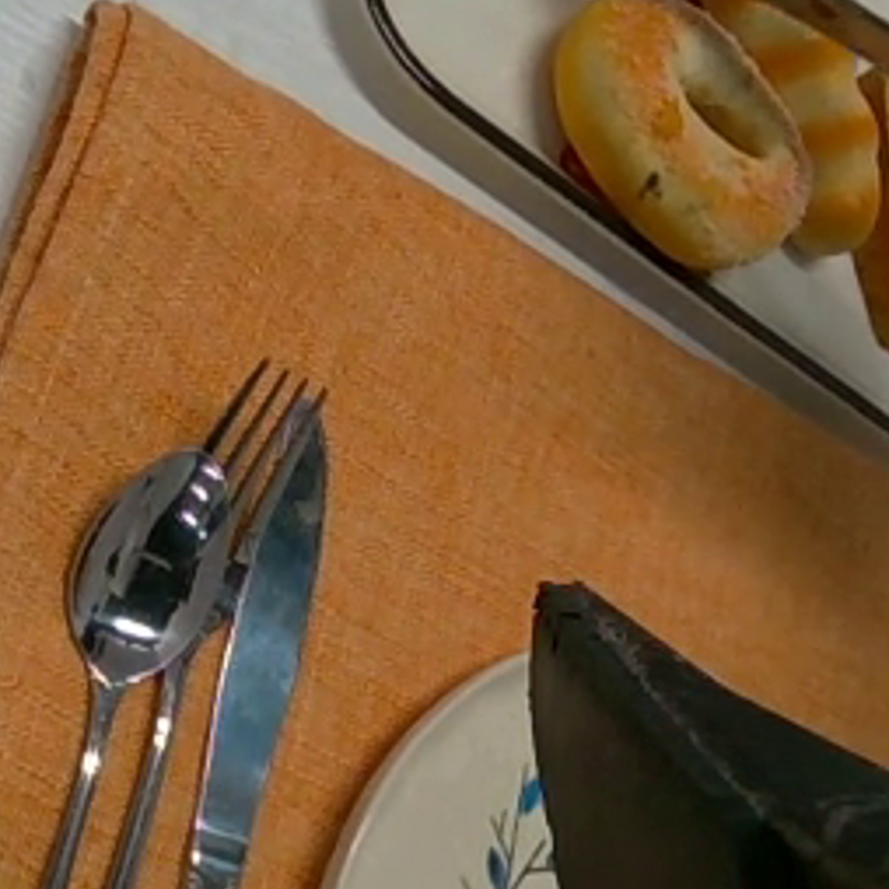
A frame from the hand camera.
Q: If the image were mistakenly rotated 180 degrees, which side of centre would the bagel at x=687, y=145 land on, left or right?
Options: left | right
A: left
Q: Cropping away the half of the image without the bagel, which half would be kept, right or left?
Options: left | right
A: right
